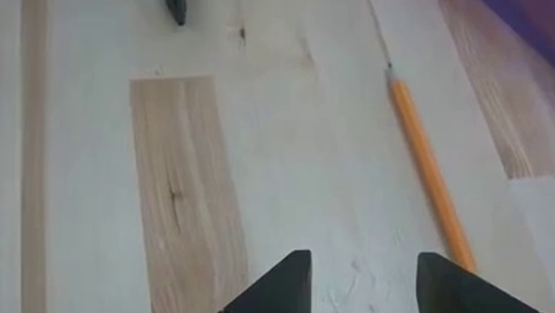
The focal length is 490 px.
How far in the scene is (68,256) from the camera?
191 millimetres

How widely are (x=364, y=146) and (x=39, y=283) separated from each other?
0.15m

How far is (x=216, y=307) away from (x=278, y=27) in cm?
14.7

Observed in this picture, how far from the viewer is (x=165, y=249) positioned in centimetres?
19.7

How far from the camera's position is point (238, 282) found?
19.6 centimetres

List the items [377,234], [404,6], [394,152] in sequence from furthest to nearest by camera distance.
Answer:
1. [404,6]
2. [394,152]
3. [377,234]

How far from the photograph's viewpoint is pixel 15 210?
196 millimetres

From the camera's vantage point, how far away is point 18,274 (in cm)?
18.5

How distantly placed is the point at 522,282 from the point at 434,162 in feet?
0.23

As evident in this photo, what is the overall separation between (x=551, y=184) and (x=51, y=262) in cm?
23.6

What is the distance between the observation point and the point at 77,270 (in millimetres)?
189

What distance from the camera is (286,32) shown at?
260 millimetres

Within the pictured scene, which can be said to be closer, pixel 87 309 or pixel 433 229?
pixel 87 309

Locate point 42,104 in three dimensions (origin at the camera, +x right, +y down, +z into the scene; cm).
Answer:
(-10.0, -2.2, 21.9)

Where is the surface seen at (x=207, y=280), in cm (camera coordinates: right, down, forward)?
(-2.8, 5.0, 19.4)

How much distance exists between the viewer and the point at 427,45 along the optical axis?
272 mm

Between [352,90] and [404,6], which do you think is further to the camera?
[404,6]

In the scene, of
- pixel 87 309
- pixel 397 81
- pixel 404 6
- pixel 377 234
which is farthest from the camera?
pixel 404 6

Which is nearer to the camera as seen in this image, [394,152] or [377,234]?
[377,234]

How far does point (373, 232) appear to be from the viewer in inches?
8.44

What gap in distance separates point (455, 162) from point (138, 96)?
15.6 cm

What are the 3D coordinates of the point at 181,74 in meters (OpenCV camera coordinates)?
(-0.044, -0.038, 0.237)

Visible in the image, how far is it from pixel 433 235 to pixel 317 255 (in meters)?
0.06
